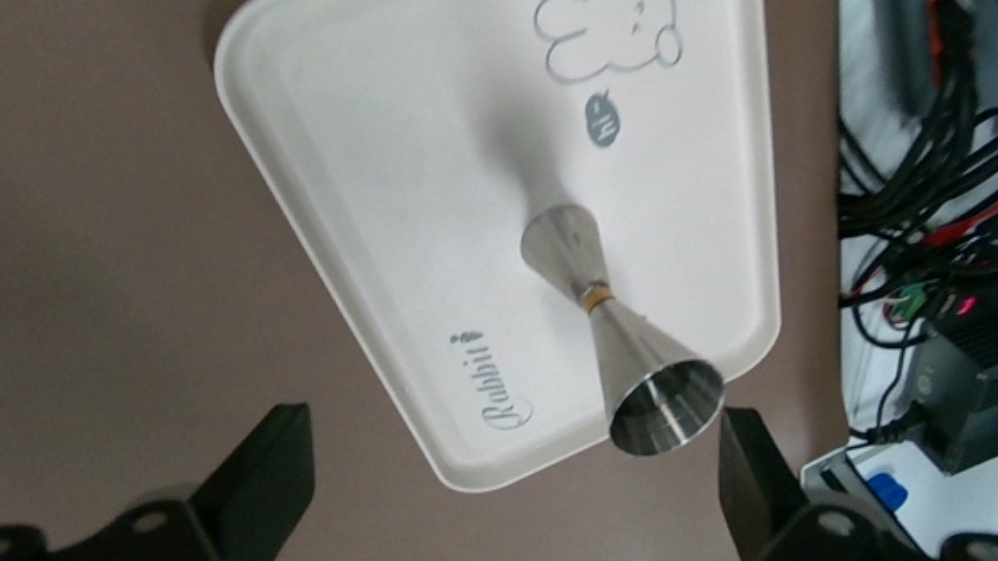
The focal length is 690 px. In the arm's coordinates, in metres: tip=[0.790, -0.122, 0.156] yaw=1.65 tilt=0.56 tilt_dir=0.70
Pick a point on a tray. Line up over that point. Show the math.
Tray: at (377, 108)
Going straight down, the gripper lands at: (404, 157)
Gap right in the image ≈ -0.008 m
Gap up in the image ≈ 0.025 m
Image right, in the arm's axes = (cos(yaw), sin(yaw)) = (cos(1.65), sin(1.65)) = (-0.079, 0.997)
Image up, in the arm's axes = (-sin(yaw), cos(yaw)) = (-0.997, -0.079)
Move = gap right × image right + gap up × image up = -0.008 × (-0.079, 0.997) + 0.025 × (-0.997, -0.079) = (-0.024, -0.010) m
Target = tip + move = (0.790, -0.122) + (-0.024, -0.010) = (0.766, -0.132) m
Distance to move = √((-0.024)² + (-0.010)²) = 0.026 m
Lined up already (within 0.02 m)? 0.026 ≥ 0.02, so no
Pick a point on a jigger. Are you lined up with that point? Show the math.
Jigger: at (616, 340)
Going straight down, the gripper lands at: (404, 157)
Gap right in the image ≈ 0.058 m
Gap up in the image ≈ -0.047 m
Image right, in the arm's axes = (cos(yaw), sin(yaw)) = (cos(1.65), sin(1.65)) = (-0.079, 0.997)
Image up, in the arm's axes = (-sin(yaw), cos(yaw)) = (-0.997, -0.079)
Move = gap right × image right + gap up × image up = 0.058 × (-0.079, 0.997) + (-0.047) × (-0.997, -0.079) = (0.042, 0.062) m
Target = tip + move = (0.790, -0.122) + (0.042, 0.062) = (0.832, -0.060) m
Distance to move = √(0.042² + 0.062²) = 0.075 m
Lined up (within 0.02 m)? 0.075 ≥ 0.02, so no
